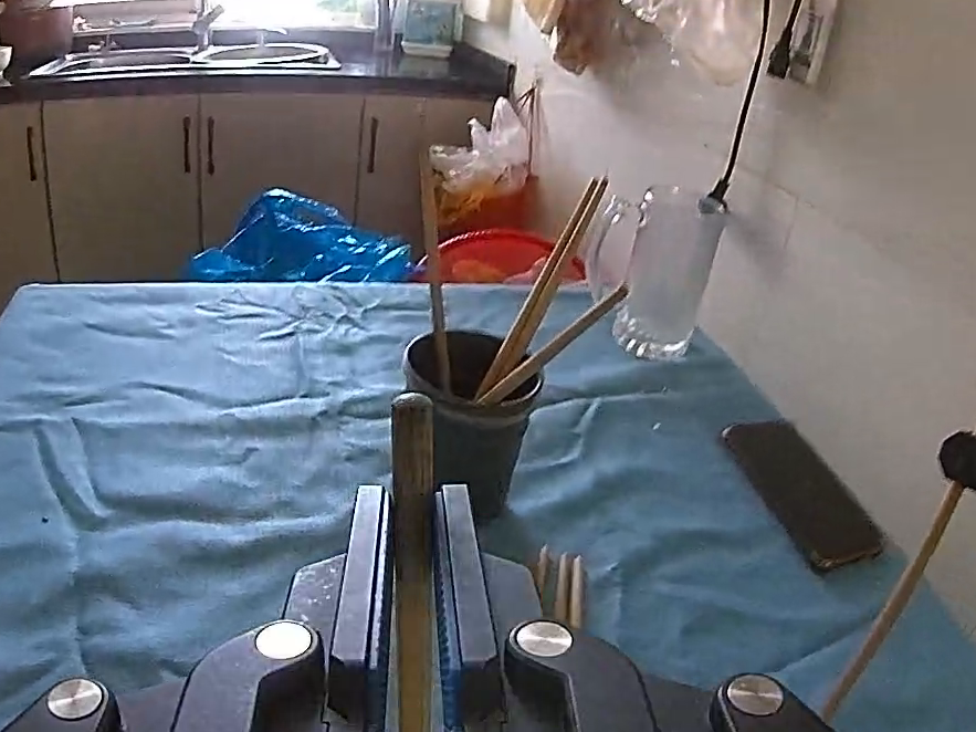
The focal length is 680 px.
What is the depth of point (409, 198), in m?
1.60
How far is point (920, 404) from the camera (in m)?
0.52
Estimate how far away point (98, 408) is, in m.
0.46
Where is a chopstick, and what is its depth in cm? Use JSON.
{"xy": [544, 289], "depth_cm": 40.4}
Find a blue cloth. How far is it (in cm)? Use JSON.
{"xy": [133, 469], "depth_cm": 41.6}
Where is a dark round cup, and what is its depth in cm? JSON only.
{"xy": [476, 443], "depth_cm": 37.2}
